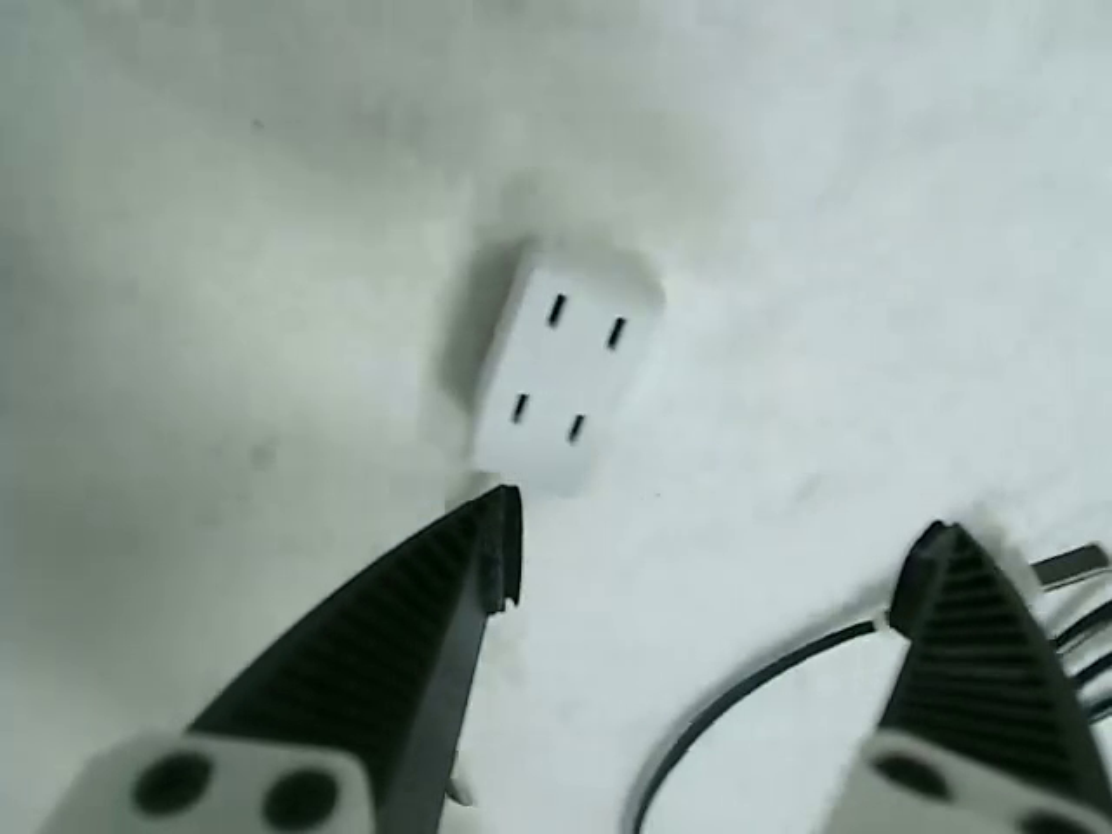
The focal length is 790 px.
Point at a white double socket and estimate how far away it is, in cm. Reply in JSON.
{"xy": [567, 365], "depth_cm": 17.6}
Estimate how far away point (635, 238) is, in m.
0.17
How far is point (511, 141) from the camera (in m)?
0.16
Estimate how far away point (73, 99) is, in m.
0.16
